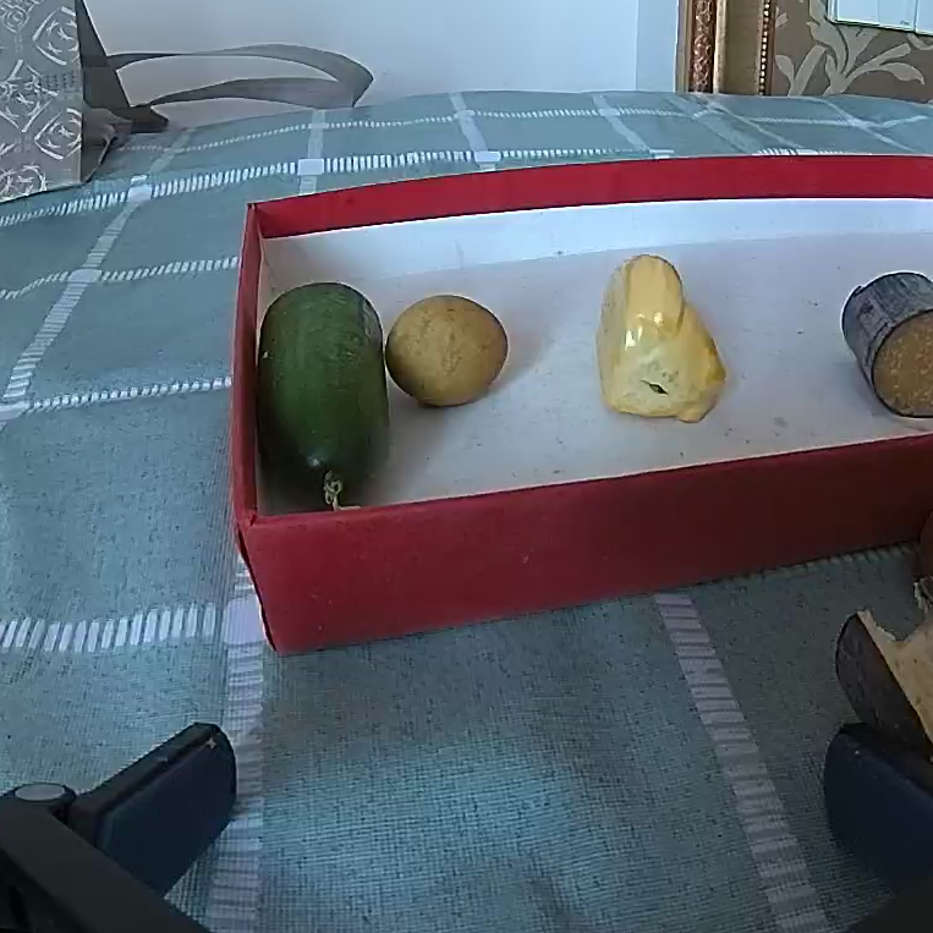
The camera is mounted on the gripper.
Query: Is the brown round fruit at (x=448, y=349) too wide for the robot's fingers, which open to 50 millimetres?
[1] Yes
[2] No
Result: 2
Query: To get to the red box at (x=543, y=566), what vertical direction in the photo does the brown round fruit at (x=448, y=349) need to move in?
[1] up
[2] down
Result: 2
